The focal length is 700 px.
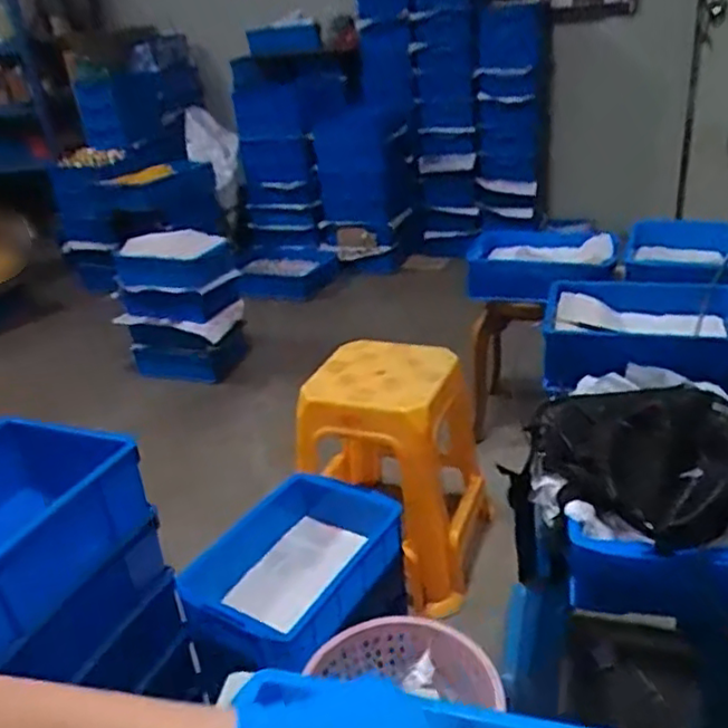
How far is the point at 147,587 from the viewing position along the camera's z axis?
3.418ft

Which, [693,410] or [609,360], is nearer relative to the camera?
[693,410]

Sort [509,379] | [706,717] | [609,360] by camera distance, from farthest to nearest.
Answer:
1. [509,379]
2. [609,360]
3. [706,717]

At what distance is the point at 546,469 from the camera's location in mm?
906

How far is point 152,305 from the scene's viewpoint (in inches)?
95.76

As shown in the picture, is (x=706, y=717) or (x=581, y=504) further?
(x=706, y=717)

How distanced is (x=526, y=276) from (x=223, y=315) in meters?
1.164

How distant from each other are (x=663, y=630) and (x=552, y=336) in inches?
21.91

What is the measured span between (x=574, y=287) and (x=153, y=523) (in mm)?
937

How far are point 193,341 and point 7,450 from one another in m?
1.396

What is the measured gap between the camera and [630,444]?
31.35 inches

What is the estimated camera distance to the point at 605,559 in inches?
30.71

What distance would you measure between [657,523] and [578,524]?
9.8 cm

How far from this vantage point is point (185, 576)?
1.184 metres

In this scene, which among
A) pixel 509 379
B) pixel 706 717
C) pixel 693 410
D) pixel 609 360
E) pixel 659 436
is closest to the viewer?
pixel 659 436

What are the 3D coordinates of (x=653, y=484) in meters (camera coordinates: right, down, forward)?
(0.318, 0.132, 0.767)

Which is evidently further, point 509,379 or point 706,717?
point 509,379

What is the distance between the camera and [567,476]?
88.0 centimetres

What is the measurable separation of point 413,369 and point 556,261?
0.614m

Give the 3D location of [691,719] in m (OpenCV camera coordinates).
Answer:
(0.543, 0.589, 1.156)

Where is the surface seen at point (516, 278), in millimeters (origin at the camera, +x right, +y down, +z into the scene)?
(410, -230, 1877)

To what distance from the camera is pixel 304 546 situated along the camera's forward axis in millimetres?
1334

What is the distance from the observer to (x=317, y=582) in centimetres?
127.7
